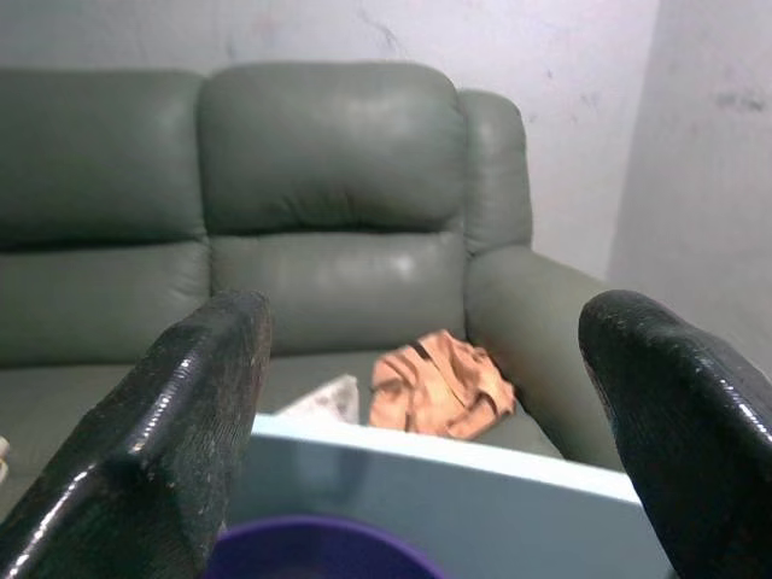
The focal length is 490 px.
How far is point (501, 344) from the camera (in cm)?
86.9
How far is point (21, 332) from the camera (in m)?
0.91
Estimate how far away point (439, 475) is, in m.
0.39
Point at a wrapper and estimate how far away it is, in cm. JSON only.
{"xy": [439, 386], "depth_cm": 82.7}
